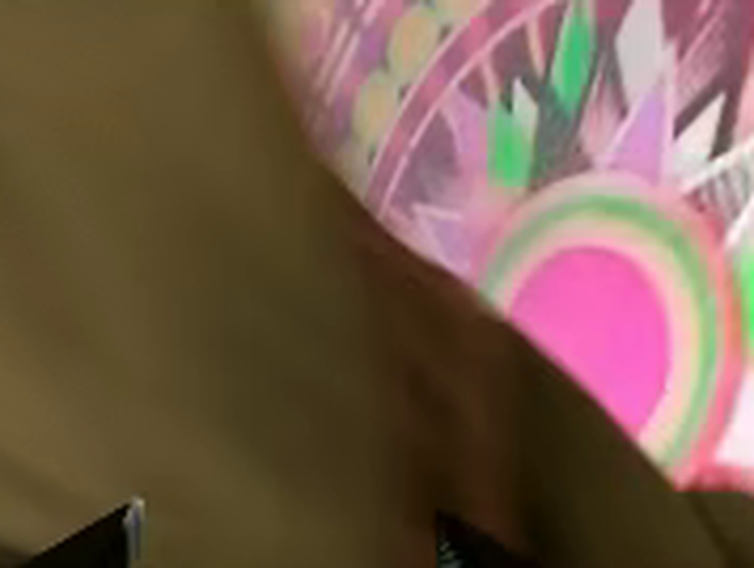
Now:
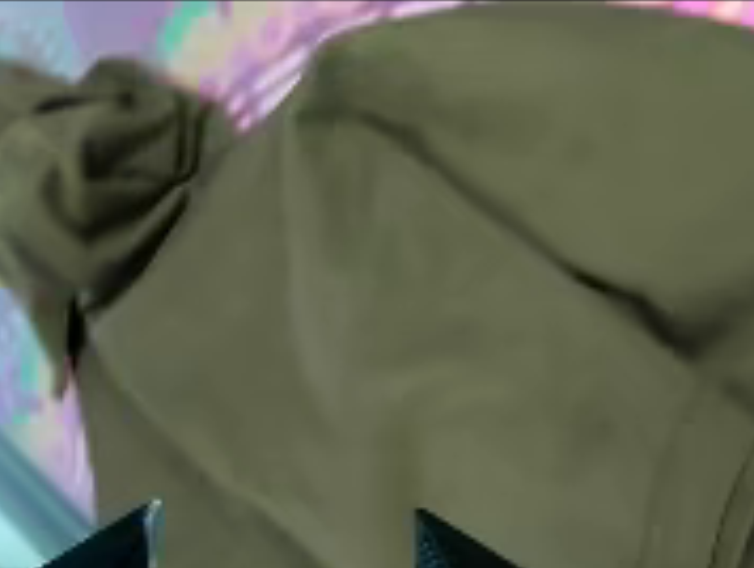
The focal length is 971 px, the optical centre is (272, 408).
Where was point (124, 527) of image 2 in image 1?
on the gripper
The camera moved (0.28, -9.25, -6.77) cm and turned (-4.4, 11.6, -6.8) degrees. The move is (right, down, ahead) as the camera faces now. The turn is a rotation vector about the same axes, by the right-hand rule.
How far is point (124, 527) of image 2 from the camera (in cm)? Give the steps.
In image 1: it moves with the camera, so can't triangulate
Depth: about 18.5 cm
